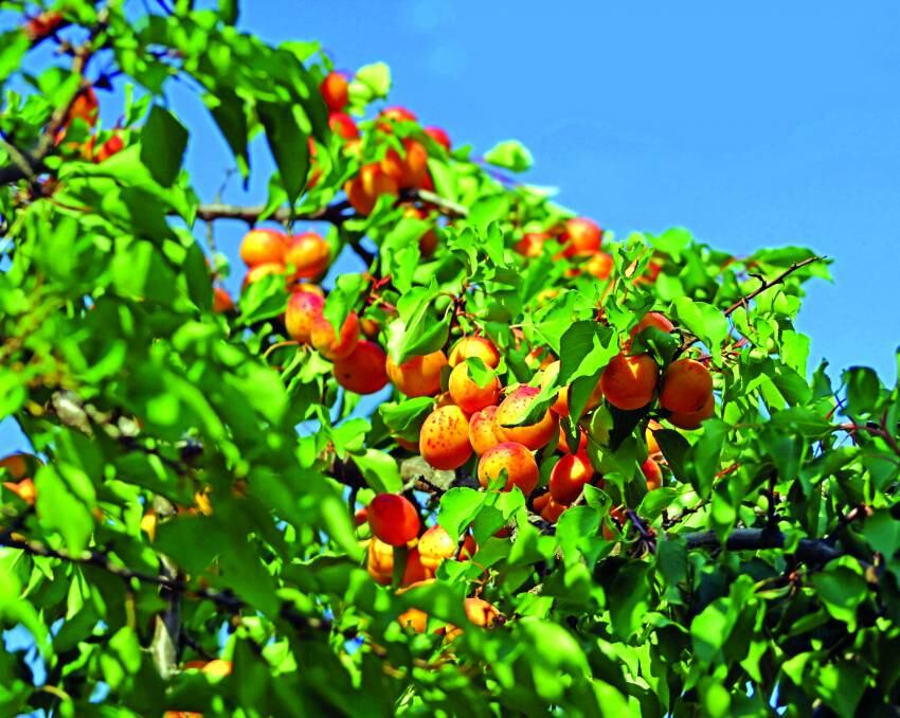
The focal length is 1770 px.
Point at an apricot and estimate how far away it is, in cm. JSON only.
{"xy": [446, 438], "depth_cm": 140.6}
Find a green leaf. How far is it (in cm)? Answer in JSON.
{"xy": [163, 145], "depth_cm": 102.0}
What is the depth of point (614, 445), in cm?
127.8
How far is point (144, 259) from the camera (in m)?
0.93
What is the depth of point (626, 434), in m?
1.28
